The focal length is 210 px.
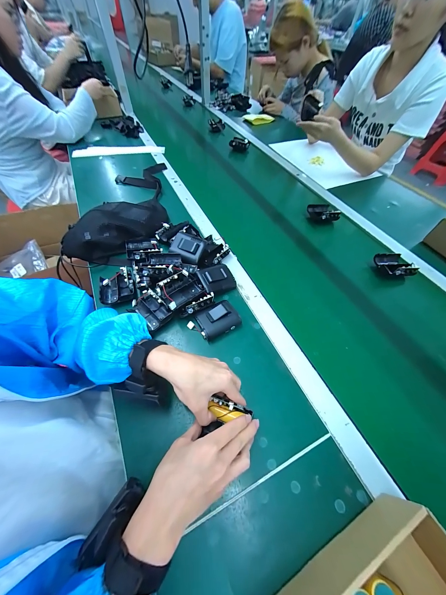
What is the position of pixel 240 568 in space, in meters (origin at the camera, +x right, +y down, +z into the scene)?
(0.021, 0.325, 0.250)

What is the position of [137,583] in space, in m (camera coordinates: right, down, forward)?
(-0.075, 0.251, 0.183)

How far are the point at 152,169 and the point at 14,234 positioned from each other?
78.4cm

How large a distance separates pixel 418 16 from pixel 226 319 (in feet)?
2.95

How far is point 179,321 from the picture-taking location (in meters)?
0.43

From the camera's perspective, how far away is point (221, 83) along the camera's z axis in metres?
1.40

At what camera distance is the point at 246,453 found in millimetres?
269

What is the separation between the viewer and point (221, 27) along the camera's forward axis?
4.090 feet

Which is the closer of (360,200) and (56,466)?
(56,466)

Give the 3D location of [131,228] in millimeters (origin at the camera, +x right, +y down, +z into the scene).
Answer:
(-227, -169, 514)

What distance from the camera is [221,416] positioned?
31.2 cm

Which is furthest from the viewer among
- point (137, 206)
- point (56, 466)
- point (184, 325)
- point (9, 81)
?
point (9, 81)

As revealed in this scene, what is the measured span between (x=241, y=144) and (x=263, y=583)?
1152mm

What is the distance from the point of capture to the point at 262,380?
0.38 meters

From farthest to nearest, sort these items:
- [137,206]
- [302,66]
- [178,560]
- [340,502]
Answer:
1. [302,66]
2. [137,206]
3. [340,502]
4. [178,560]

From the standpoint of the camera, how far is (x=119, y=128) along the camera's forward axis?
983 millimetres

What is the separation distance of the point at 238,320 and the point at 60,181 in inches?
45.55

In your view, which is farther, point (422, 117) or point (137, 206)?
point (422, 117)

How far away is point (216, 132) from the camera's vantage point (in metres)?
1.03

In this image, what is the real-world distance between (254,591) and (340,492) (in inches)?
6.01

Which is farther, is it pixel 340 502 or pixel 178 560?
pixel 340 502

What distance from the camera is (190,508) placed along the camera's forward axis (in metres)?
0.22

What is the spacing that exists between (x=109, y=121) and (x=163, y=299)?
1.15 m
